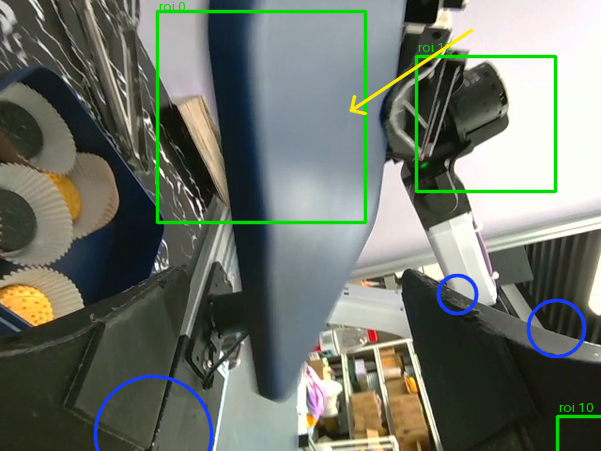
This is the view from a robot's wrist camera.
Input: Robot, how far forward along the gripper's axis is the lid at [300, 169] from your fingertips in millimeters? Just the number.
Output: 11
